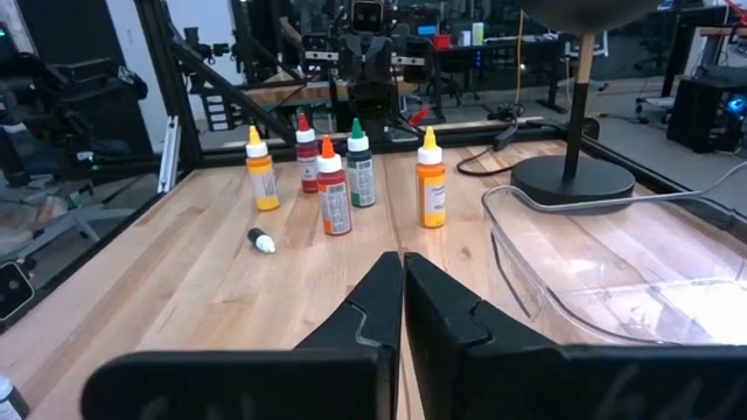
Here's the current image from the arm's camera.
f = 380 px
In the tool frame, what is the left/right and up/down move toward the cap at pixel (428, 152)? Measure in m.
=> Move 0.054 metres to the right and 0.036 metres down.
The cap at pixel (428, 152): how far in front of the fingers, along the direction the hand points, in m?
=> I'd say 0.331 metres.
